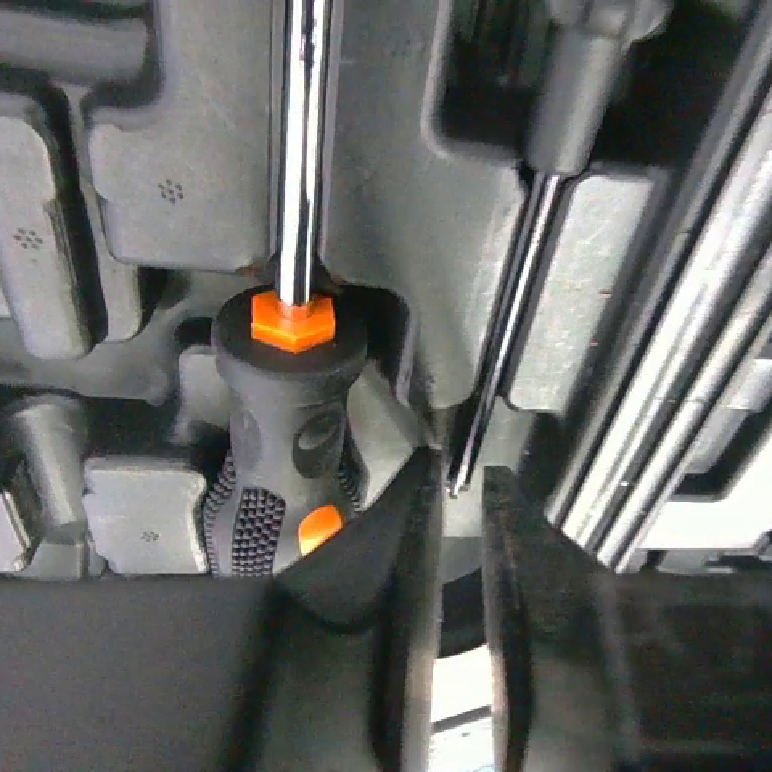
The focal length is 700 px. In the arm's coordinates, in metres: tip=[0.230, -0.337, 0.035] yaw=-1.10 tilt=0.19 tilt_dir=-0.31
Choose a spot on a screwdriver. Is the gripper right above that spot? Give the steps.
Screwdriver: pixel (581, 55)
Spot straight below the gripper: (459, 473)
Error right in the image ≈ 0.014 m
Error up in the image ≈ 0.086 m
Image right, in the arm's axes = (cos(yaw), sin(yaw)) = (cos(-1.10), sin(-1.10)) = (0.454, -0.891)
Image up, in the arm's axes = (-sin(yaw), cos(yaw)) = (0.891, 0.454)
Move = error right × image right + error up × image up = 0.014 × (0.454, -0.891) + 0.086 × (0.891, 0.454) = (0.083, 0.027) m
Goal = tip + move = (0.230, -0.337) + (0.083, 0.027) = (0.313, -0.310) m
Distance to move = √(0.083² + 0.027²) = 0.087 m
Lined up (within 0.02 m)? 0.087 ≥ 0.02, so no
